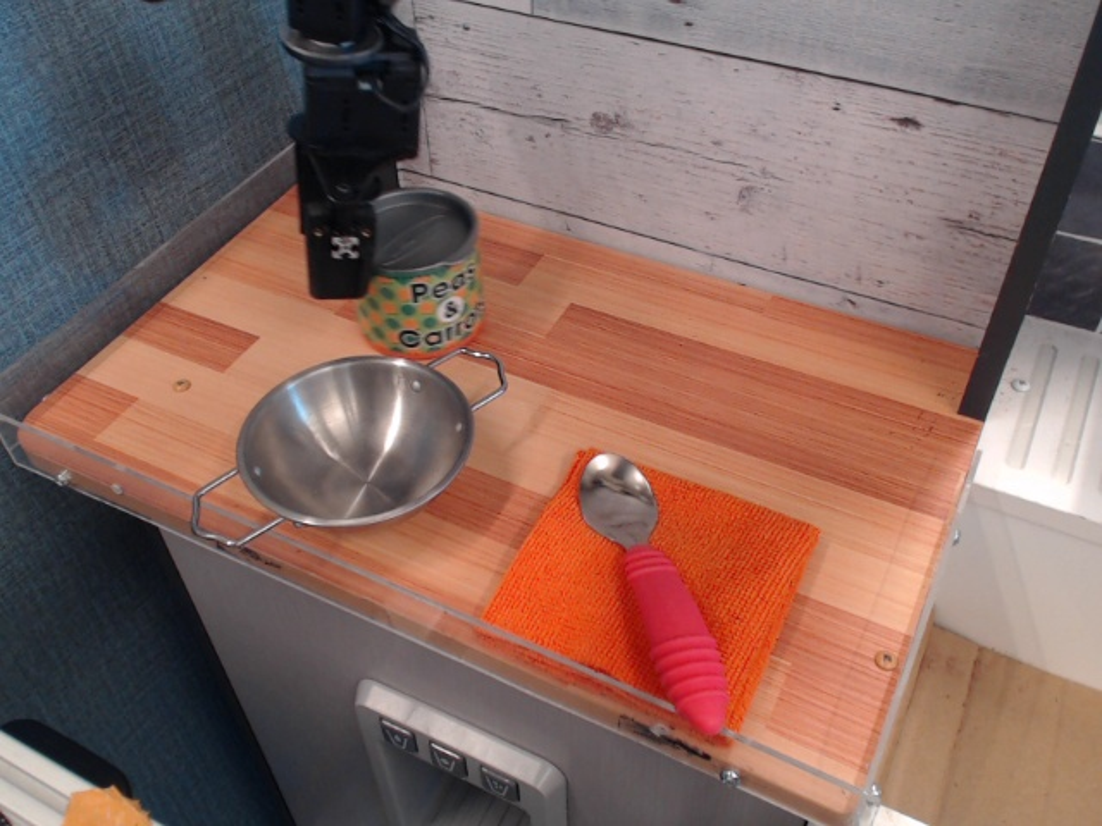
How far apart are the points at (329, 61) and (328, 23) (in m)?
0.014
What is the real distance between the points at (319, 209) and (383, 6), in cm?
8.4
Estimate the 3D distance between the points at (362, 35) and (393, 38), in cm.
1.8
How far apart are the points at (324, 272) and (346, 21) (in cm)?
10.8
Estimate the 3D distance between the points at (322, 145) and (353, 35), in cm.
5.0
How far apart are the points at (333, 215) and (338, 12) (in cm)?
7.9
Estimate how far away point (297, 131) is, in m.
0.481
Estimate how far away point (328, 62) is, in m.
0.408
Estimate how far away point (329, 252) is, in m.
0.443
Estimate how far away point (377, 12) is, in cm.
41.1
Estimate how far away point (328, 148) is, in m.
0.440
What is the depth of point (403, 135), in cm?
44.5
